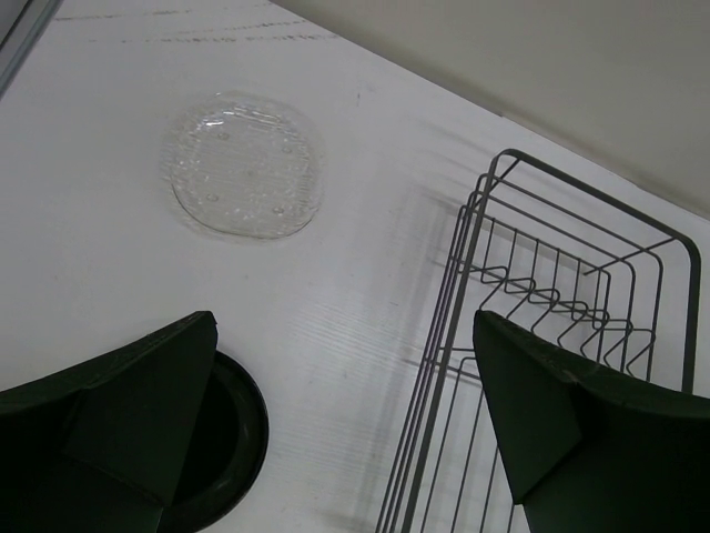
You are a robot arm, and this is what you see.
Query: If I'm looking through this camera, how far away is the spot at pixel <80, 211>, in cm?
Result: 37.5 cm.
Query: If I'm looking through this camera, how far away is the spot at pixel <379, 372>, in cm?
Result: 42.7 cm.
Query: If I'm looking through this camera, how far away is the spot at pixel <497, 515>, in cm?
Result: 43.5 cm.
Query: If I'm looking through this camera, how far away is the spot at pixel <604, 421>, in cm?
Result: 6.9 cm.
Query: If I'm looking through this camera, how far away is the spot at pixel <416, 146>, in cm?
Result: 49.2 cm.
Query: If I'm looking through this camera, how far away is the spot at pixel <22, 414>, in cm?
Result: 6.5 cm.
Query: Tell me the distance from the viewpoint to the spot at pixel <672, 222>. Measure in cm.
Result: 59.5 cm.
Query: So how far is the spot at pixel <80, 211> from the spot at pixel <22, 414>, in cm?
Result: 37.2 cm.
